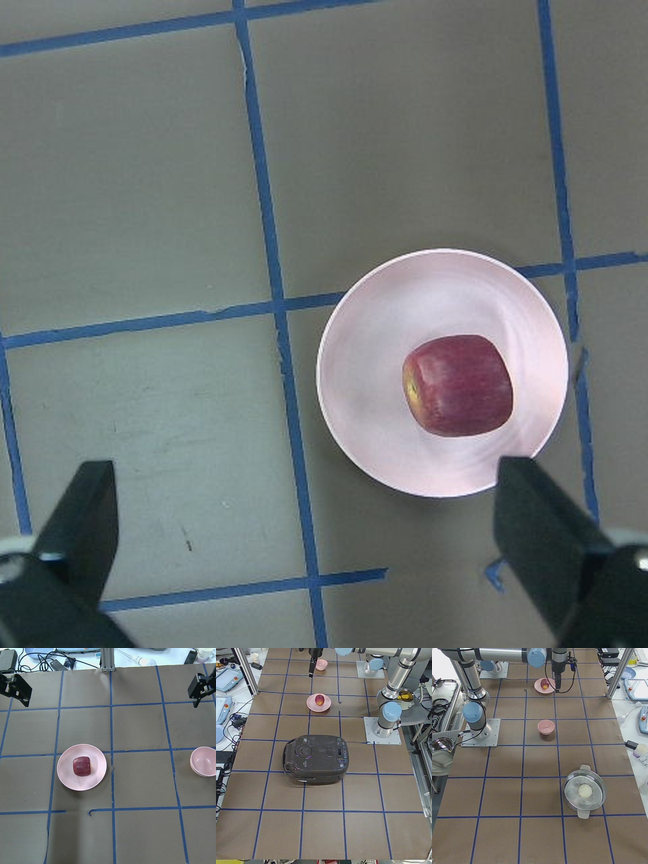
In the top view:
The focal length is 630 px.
**Question:** Along the gripper's forward direction, how far do the fingertips have left to the apple at (460, 386), in cm? Round it. Leave out the unit.
**Answer:** 28

**Question:** I want to know how far the plate at (384, 432) is from the camera. Give it in cm. Round it. Leave out the unit.
**Answer:** 52

**Question:** What's the horizontal offset of the apple at (460, 386) from the tool tip in this view, in cm? Round it. Leave out the unit. Count left as positive.
**Answer:** -12

**Question:** Gripper needs to go left or right to reach the plate at (384, 432)?
**Answer:** right

